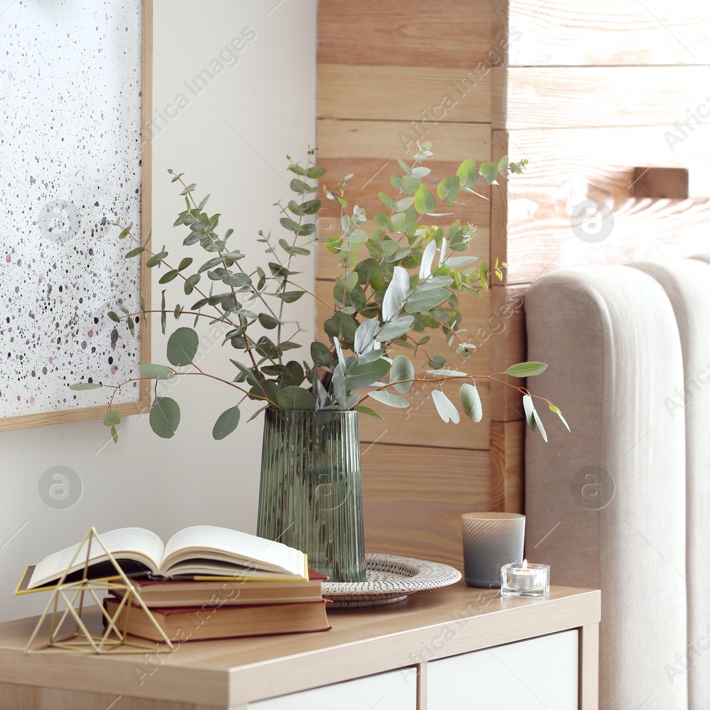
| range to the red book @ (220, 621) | 164 centimetres |
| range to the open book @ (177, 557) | 164 centimetres |
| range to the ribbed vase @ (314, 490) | 180 centimetres |
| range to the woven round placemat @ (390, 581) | 178 centimetres |
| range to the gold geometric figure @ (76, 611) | 175 centimetres |
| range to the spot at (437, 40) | 208 centimetres |
